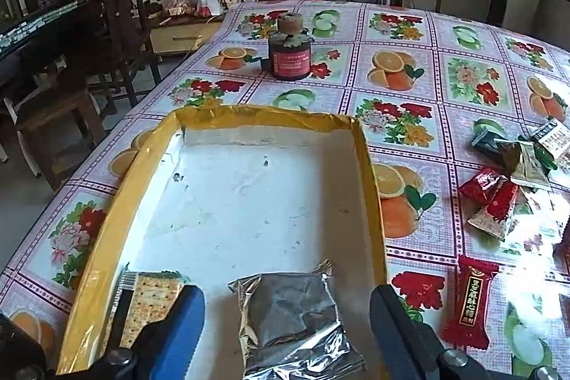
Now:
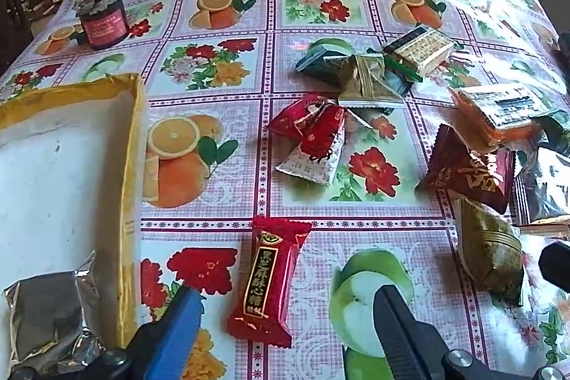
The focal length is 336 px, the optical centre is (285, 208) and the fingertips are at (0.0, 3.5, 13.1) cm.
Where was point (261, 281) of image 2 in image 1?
[473, 300]
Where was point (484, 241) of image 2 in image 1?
out of view
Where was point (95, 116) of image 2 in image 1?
[304, 144]
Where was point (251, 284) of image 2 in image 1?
[466, 302]
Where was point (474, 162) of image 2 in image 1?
out of view
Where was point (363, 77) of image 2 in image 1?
[526, 162]
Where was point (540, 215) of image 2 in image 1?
out of view
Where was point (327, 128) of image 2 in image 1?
[506, 198]
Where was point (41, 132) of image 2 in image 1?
[242, 143]
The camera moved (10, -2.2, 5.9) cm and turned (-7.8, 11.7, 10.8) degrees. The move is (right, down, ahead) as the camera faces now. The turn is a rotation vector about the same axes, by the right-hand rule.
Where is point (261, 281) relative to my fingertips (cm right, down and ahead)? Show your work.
In image 1: (473, 300)
Lens distortion: too large to triangulate
Estimated depth: about 15.9 cm
Right of the camera = (x - centre x) * depth / focal length = (261 - 285) * 15.9 / 336 = -1.1 cm
Down from the camera = (y - centre y) * depth / focal length = (281 - 208) * 15.9 / 336 = 3.5 cm
From the fingertips = (right, down, depth) - fingertips = (-1.1, 3.5, 15.9) - (0.0, 3.5, 13.1) = (-1.1, 0.0, 2.8) cm
Between the fingers? no
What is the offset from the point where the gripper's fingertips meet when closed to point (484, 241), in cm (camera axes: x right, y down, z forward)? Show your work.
In image 1: out of view, so can't triangulate
Estimated depth: about 16.2 cm
Right of the camera: about 11.0 cm
Down from the camera: about 1.9 cm
From the fingertips = (right, down, depth) - fingertips = (11.0, 1.9, 16.2) - (0.0, 3.5, 13.1) = (11.0, -1.6, 3.1) cm
Between the fingers? no
